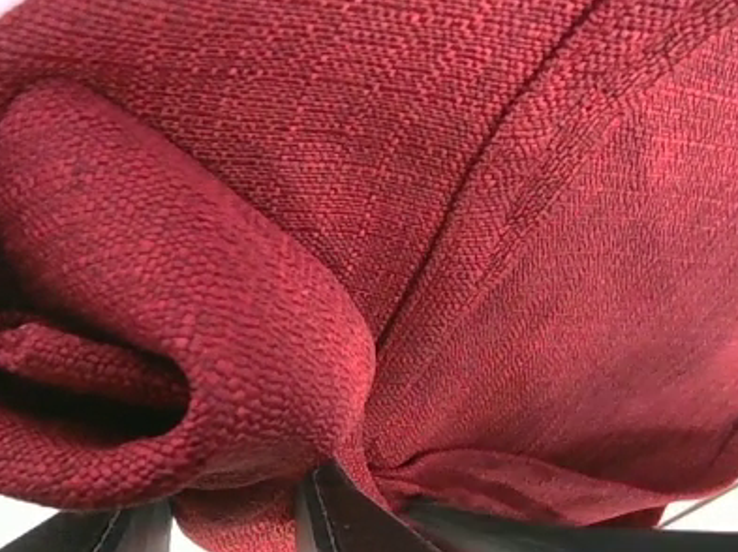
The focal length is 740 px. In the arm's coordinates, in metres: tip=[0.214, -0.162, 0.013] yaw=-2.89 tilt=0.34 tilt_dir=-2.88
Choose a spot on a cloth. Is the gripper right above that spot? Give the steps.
Cloth: pixel (457, 199)
Going straight down, the gripper lands at: (232, 447)
Offset right in the image ≈ 0.039 m
Offset up in the image ≈ 0.054 m
Image right, in the arm's axes = (cos(yaw), sin(yaw)) = (cos(-2.89), sin(-2.89)) = (-0.969, -0.249)
Image up, in the arm's axes = (-sin(yaw), cos(yaw)) = (0.249, -0.969)
Move = offset right * image right + offset up * image up = 0.039 * (-0.969, -0.249) + 0.054 * (0.249, -0.969) = (-0.024, -0.062) m
New position = tip + move = (0.214, -0.162) + (-0.024, -0.062) = (0.190, -0.224) m
Length of the move = sqrt((-0.024)^2 + (-0.062)^2) = 0.066 m
Lined up (within 0.02 m)? 0.066 >= 0.02, so no
